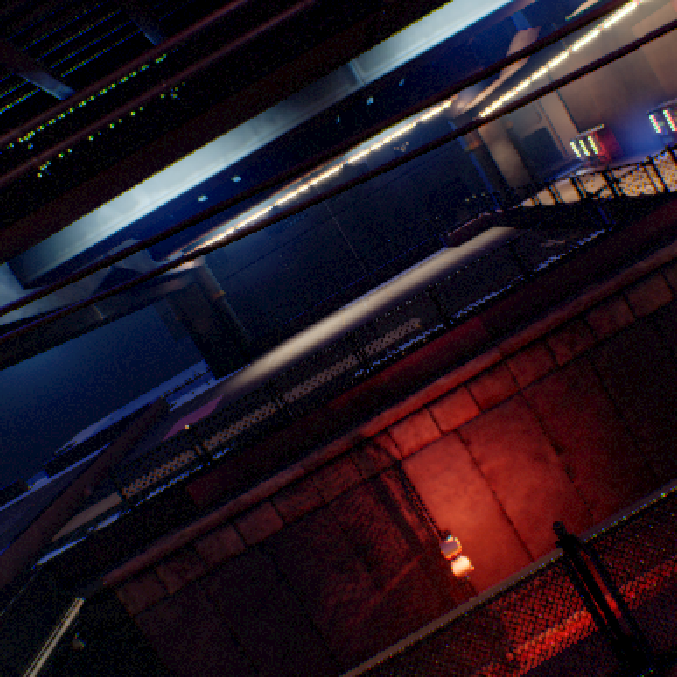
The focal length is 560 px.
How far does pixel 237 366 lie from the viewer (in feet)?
122

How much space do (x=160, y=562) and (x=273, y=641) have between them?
3783 millimetres

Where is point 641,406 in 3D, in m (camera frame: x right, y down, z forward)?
(8.24, 1.75, 15.40)

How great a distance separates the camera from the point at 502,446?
15.6 m

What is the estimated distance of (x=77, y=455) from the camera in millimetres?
38835

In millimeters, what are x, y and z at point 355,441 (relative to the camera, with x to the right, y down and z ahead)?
(489, 2600, 15261)

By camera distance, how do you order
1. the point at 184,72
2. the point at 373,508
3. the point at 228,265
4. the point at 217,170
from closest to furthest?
the point at 184,72 → the point at 217,170 → the point at 373,508 → the point at 228,265

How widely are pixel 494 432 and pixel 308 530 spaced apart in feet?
18.5

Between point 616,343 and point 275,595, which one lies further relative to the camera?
point 275,595

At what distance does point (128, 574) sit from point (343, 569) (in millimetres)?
5678

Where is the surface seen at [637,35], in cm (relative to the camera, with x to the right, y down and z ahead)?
(1355, -1369, 2330)

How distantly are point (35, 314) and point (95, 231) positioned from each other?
2642mm

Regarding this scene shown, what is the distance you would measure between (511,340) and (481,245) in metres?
15.5

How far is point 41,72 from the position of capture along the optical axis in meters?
7.80

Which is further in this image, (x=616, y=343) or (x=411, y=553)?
(x=411, y=553)

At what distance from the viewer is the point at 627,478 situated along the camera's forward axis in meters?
15.8

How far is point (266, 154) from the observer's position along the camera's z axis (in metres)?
15.7

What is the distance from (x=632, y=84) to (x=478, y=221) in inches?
419

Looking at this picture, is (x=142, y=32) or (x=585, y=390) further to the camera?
(x=585, y=390)

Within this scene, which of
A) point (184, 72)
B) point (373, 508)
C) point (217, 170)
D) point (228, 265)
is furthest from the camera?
point (228, 265)

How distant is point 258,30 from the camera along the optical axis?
333 inches

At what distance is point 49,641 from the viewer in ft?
47.4

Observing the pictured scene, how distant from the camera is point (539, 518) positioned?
15990 millimetres
